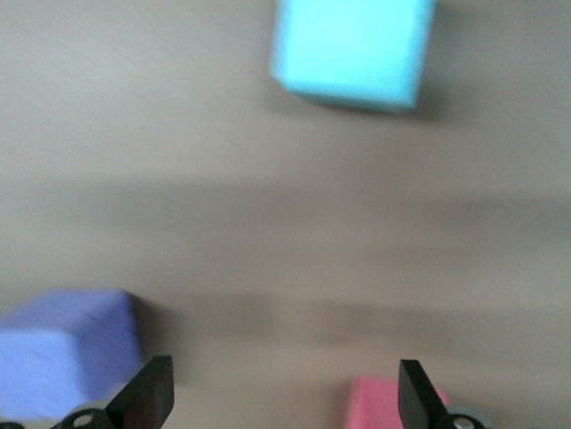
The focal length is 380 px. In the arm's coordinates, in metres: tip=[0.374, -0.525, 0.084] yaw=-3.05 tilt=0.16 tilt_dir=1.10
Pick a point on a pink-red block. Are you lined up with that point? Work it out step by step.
Pink-red block: pixel (388, 419)
Spot straight below the gripper: (306, 296)
Gap right in the picture ≈ 0.051 m
Gap up in the picture ≈ -0.062 m
Picture right, in the arm's axes = (cos(yaw), sin(yaw)) = (cos(-3.05), sin(-3.05)) = (-0.996, -0.091)
Picture up, in the arm's axes = (-sin(yaw), cos(yaw)) = (0.091, -0.996)
Move = gap right * picture right + gap up * picture up = 0.051 * (-0.996, -0.091) + (-0.062) * (0.091, -0.996) = (-0.056, 0.057) m
New position = tip + move = (0.374, -0.525) + (-0.056, 0.057) = (0.318, -0.468) m
Length of the move = sqrt((-0.056)^2 + 0.057^2) = 0.080 m
Lined up (within 0.02 m)? 0.080 >= 0.02, so no
